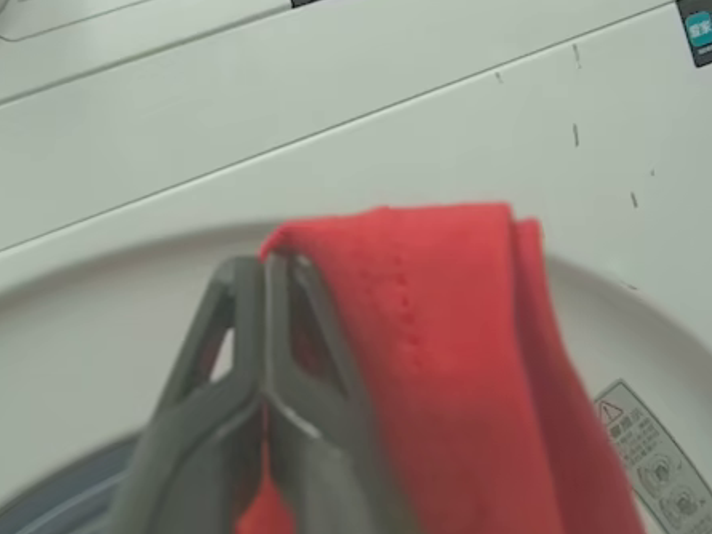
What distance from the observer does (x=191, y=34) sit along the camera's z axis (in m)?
0.228

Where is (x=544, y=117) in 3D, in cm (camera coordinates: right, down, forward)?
(6.2, -4.9, 26.7)

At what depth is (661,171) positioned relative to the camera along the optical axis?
0.285m

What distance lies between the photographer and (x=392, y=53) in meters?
0.248

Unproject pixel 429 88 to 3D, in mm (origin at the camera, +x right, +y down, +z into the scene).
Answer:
(23, -57, 253)

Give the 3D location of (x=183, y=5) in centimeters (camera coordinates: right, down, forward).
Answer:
(-5.1, -7.7, 22.7)

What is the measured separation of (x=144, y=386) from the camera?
251mm

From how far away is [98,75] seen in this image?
0.723 ft

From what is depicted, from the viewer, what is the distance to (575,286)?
11.29 inches

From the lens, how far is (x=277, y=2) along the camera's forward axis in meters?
0.236

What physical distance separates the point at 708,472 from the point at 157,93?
0.858 ft

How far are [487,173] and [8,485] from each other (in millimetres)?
181

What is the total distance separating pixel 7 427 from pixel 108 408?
0.031 metres

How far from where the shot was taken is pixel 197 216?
0.231 meters

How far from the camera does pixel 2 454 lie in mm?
238
